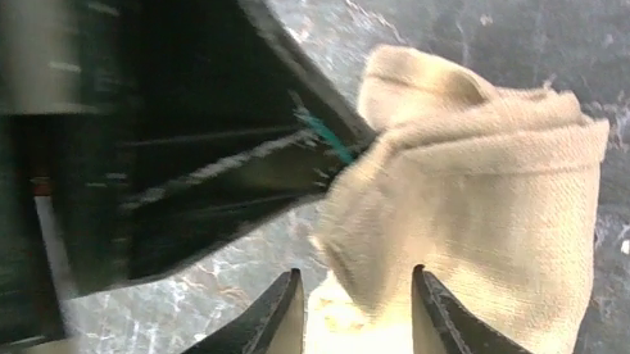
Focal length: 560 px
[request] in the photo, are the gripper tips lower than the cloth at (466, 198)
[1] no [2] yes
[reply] [2]
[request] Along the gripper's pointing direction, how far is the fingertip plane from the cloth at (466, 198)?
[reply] 1.7 cm.
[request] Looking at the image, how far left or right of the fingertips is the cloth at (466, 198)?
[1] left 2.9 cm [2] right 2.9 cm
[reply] [2]
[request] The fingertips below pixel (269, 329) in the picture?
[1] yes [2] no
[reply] [2]
